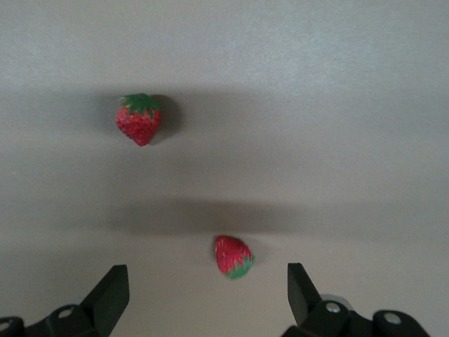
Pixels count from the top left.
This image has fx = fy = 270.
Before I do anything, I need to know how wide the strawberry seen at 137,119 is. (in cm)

3.0 centimetres

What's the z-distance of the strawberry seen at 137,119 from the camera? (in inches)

7.5 inches

